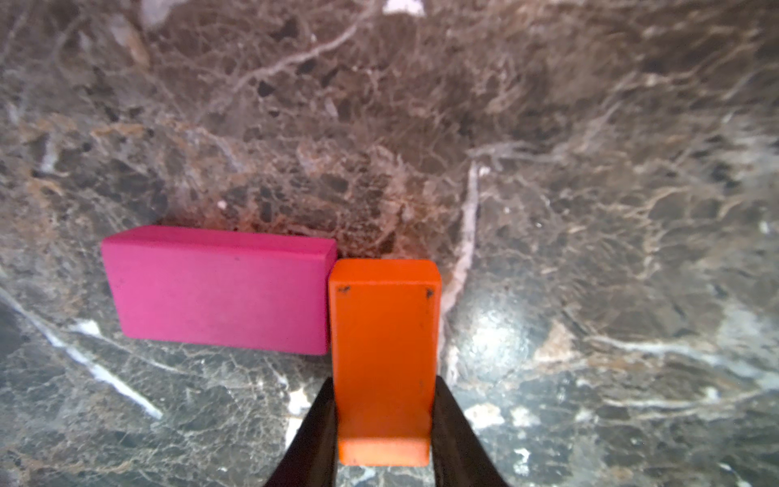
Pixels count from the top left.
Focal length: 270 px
Say the move that gets the fingers lined up with the pink block near (201, 286). Give it in centimeters.
Answer: Approximately 4.8 centimeters left and 4.4 centimeters up.
Say the move that gets the fingers lined up with the orange block near (385, 295). Give it in centimeters.
Answer: Approximately 0.1 centimeters right and 4.4 centimeters up.
